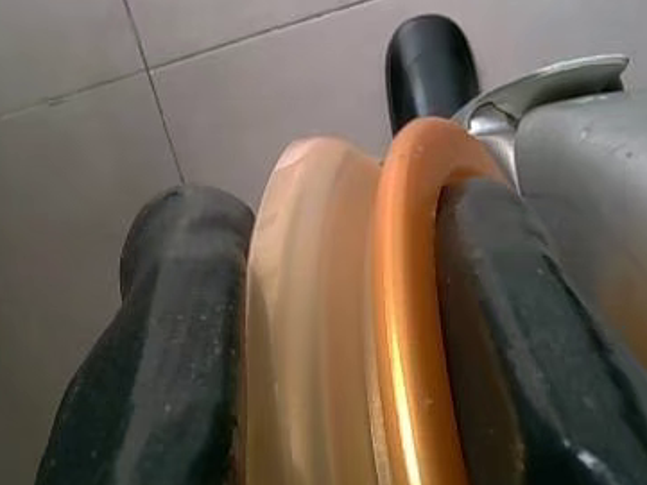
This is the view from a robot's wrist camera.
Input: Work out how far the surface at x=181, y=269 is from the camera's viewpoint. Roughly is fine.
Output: Looks like 80mm.
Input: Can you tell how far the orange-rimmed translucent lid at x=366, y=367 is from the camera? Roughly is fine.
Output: Roughly 81mm.
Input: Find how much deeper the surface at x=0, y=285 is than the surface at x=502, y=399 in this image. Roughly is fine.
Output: Around 613mm deeper.
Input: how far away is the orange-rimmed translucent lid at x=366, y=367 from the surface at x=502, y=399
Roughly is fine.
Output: Best guess: 19mm.
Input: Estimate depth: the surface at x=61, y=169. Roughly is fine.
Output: 646mm or so.
